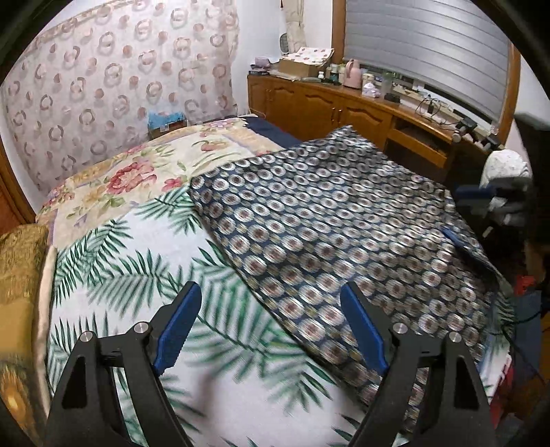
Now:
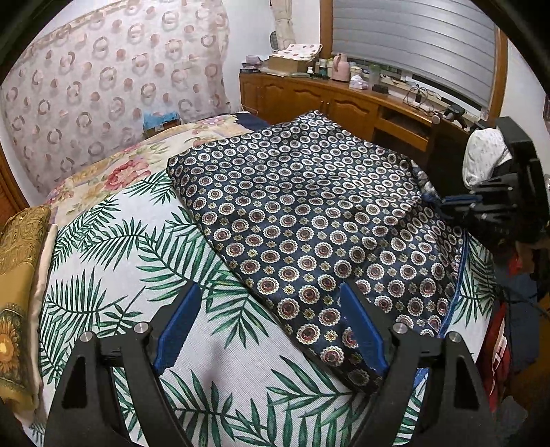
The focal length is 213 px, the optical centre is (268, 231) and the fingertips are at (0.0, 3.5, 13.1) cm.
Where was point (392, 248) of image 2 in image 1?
[426, 283]
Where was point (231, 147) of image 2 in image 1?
[265, 168]
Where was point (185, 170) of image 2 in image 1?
[215, 197]
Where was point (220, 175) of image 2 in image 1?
[260, 206]
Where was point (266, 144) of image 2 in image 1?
[303, 167]
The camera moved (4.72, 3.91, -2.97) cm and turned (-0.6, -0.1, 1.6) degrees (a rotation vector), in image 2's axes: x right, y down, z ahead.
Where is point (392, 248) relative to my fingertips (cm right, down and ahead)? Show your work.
In image 1: (426, 283)
Lens distortion: too large to triangulate
Depth by eye ~ 16.8 cm
Right of the camera ~ 11.2 cm
Down from the camera ~ 1.6 cm
From the fingertips = (right, down, depth) - fingertips = (11.2, 1.6, 16.8) - (0.0, 3.5, 13.1) = (11.2, -1.9, 3.7) cm
Between the fingers? no
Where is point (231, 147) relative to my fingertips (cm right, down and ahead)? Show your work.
In image 1: (265, 168)
Lens distortion: too large to triangulate
Depth by eye ~ 27.9 cm
Right of the camera ~ -5.3 cm
Down from the camera ~ -11.8 cm
From the fingertips = (right, down, depth) - fingertips = (-5.3, -11.8, 27.9) - (0.0, 3.5, 13.1) = (-5.3, -15.3, 14.8) cm
Between the fingers? no
